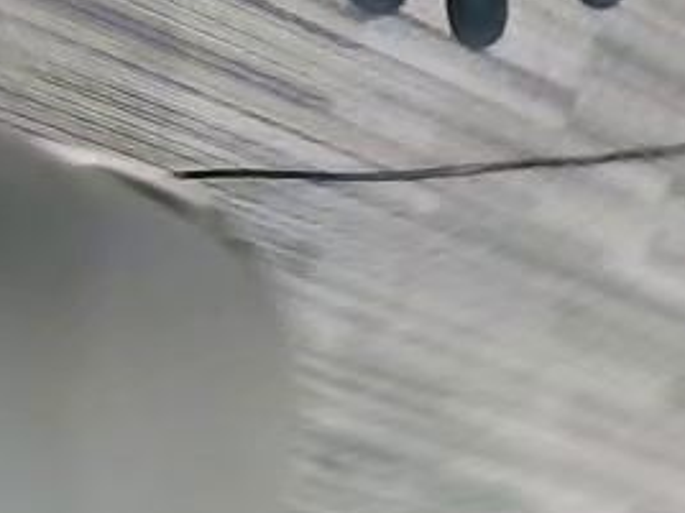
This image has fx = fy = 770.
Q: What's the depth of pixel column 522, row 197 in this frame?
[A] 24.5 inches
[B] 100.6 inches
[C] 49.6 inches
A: [A]
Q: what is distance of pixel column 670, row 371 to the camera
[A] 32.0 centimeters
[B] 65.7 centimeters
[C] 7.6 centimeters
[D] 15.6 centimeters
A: [B]
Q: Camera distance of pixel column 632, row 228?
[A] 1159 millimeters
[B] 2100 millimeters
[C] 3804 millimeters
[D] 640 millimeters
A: [D]
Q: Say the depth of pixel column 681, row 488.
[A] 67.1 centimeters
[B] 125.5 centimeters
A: [A]
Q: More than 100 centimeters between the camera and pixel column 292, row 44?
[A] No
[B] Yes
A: [A]
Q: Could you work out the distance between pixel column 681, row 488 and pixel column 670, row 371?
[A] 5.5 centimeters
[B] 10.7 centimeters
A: [B]
